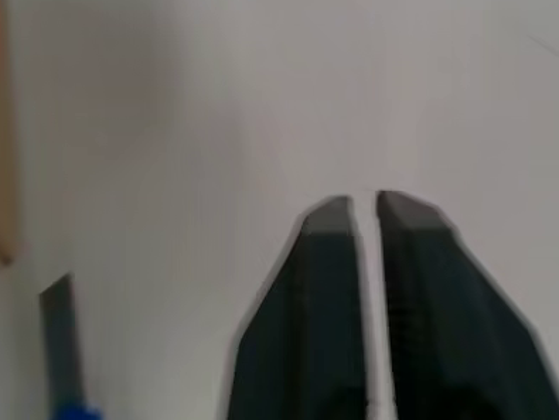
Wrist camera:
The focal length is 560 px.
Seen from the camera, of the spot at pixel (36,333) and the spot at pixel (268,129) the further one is the spot at pixel (268,129).
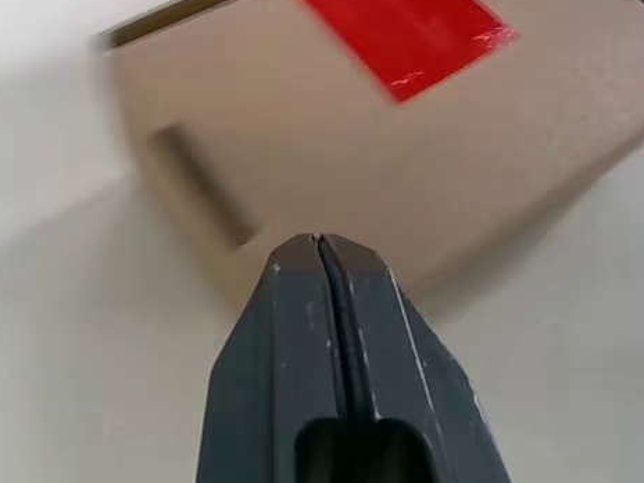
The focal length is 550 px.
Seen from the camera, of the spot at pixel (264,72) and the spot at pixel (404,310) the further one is the spot at pixel (264,72).
